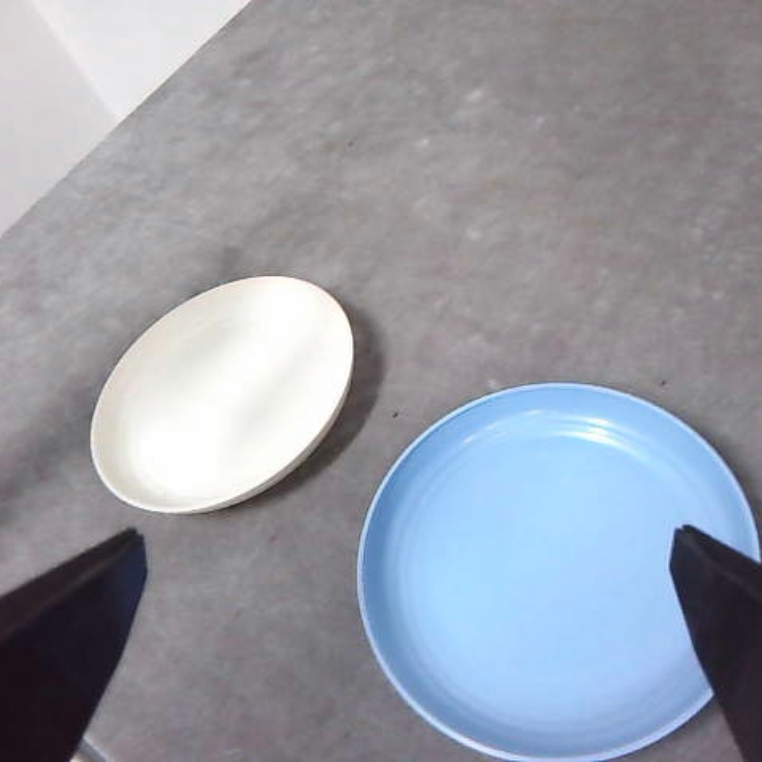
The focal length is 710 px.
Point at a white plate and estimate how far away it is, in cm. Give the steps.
Position in the image: (227, 392)
Edges: (107, 484), (340, 308)
Apparent size = sqrt((340 - 107)^2 + (484 - 308)^2) = 292 px
Real size: about 19.4 cm
Depth = focal length * real size / apparent size = 710 * 19.4 / 292 = 47.2 cm
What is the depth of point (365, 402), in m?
0.48
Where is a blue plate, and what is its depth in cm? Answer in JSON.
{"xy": [524, 623], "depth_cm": 36.3}
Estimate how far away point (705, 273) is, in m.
0.46
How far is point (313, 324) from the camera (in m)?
0.52
